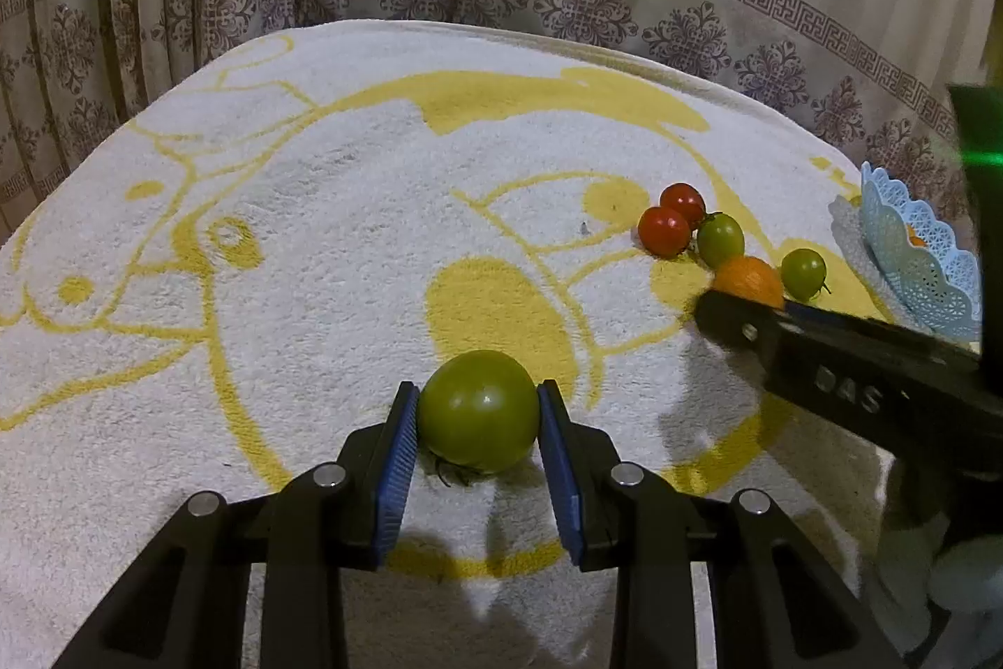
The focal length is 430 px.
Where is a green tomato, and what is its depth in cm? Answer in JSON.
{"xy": [802, 268], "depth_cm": 19.7}
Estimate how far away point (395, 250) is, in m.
0.179
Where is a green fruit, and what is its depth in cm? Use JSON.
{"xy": [480, 410], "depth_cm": 10.4}
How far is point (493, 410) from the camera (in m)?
0.105
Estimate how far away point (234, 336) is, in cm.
13.8
